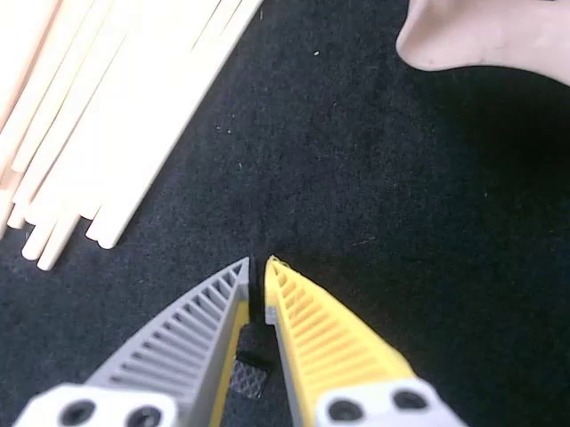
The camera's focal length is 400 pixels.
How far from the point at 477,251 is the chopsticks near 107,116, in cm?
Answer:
approx. 13.7 centimeters
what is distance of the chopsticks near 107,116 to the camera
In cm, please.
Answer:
approx. 14.2 centimeters
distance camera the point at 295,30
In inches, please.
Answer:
approx. 5.7 inches
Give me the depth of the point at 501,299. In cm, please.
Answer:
approx. 13.7 centimeters
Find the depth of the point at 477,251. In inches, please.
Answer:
approx. 5.4 inches
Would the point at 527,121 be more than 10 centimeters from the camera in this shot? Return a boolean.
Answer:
true
